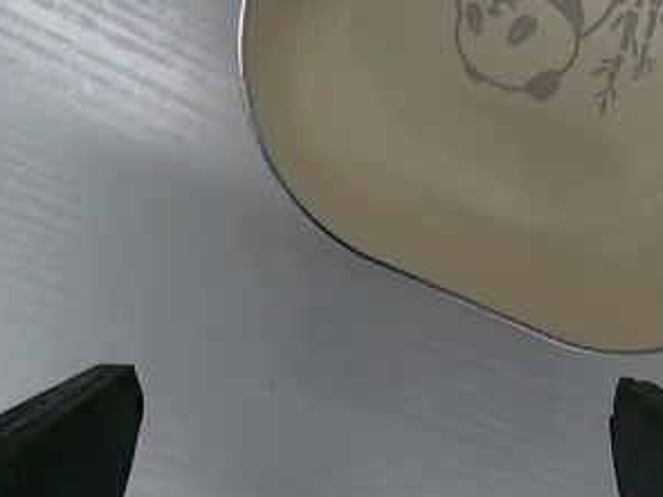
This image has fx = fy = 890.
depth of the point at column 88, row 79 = 215 mm
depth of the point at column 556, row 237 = 231 mm
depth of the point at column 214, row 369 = 232 mm
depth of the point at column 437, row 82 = 221 mm
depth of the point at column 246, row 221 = 225 mm
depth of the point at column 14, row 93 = 215 mm
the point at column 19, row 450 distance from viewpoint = 109 mm
